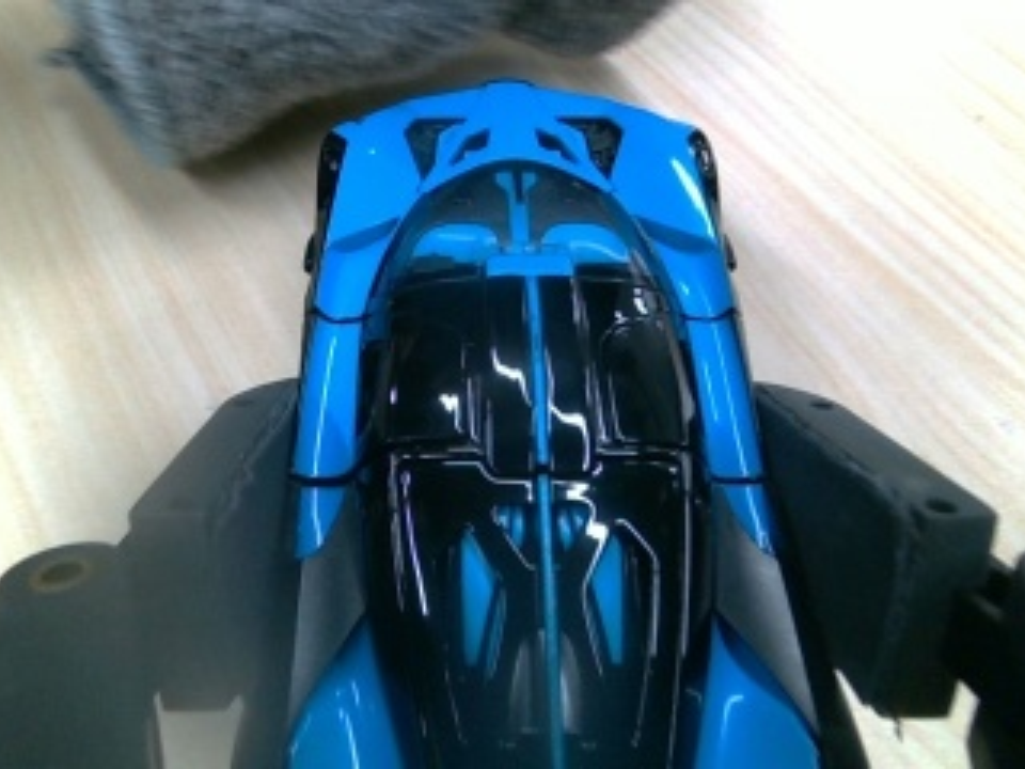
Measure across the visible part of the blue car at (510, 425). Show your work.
Real span ≈ 5.3 cm
Edges: (297, 427), (755, 423)
Span in pixels = √((755 - 297)² + (427 - 423)²) = 458 px
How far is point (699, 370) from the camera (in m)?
0.083
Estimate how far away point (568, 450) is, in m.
0.071
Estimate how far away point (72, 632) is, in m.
0.053
